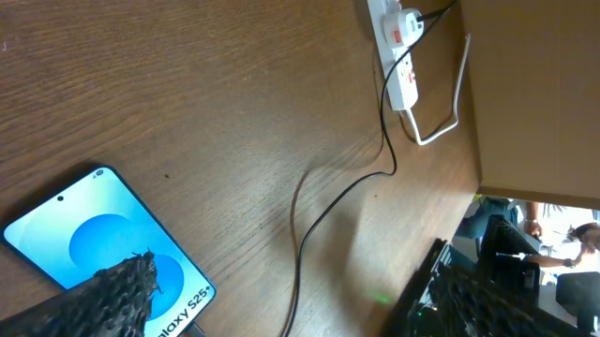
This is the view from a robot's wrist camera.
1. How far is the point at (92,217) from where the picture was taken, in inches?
8.5
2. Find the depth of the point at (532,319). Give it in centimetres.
6.2
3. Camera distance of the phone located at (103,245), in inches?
8.8
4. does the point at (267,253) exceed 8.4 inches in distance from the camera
Yes
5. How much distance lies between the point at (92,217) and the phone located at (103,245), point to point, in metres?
0.023
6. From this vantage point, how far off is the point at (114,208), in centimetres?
22.6
